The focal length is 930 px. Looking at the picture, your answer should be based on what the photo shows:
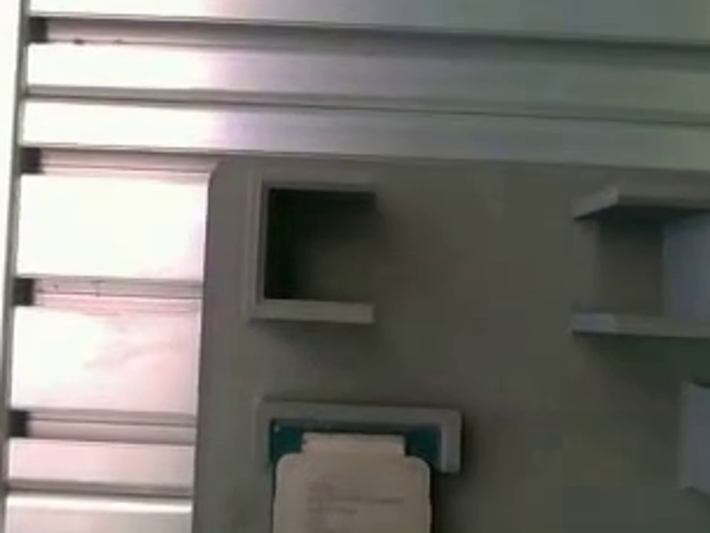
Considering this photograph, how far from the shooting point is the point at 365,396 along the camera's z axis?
27.2cm

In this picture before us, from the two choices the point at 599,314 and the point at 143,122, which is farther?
the point at 143,122

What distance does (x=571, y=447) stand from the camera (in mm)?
276

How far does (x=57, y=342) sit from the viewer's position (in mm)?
275

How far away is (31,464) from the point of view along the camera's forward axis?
274 mm

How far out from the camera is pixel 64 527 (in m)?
0.273

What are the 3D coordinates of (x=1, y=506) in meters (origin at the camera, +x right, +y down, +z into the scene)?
(-0.107, 0.072, 0.273)

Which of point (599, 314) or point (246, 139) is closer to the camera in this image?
point (599, 314)

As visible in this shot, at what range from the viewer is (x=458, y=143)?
285 millimetres

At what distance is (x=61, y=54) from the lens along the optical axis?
0.915 ft

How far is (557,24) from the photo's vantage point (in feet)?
0.943

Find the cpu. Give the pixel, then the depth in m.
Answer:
(349, 520), 0.258 m

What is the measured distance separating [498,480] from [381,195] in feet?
0.296

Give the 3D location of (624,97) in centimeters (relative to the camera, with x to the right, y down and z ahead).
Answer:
(8.2, -5.2, 28.8)

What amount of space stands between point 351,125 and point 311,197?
0.027 meters

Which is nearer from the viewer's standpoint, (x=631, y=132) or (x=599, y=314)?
(x=599, y=314)

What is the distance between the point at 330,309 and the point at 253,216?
0.100 feet

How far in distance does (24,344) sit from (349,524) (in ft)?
0.363
